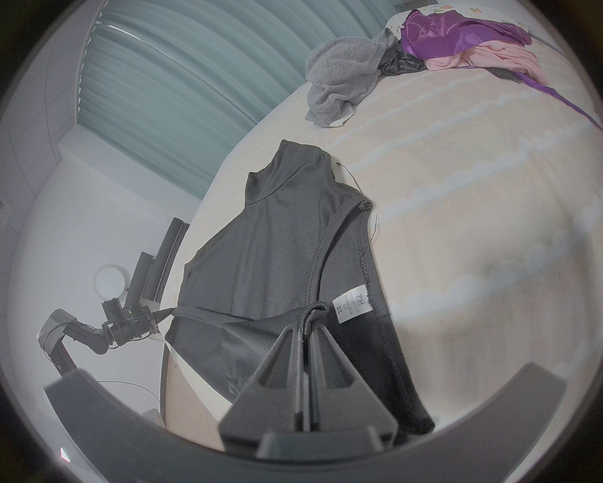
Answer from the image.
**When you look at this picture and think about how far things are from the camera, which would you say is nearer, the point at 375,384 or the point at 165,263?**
the point at 375,384

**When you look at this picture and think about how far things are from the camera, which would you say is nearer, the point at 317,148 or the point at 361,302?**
the point at 361,302

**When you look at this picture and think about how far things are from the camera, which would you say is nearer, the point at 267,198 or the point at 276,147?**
the point at 267,198

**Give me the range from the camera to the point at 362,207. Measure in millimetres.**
roughly 133 mm

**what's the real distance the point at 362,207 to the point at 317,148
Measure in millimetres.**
roughly 143 mm

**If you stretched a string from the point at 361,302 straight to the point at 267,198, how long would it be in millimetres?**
roughly 227 mm

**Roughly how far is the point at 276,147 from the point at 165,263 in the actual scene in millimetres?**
roughly 2218 mm

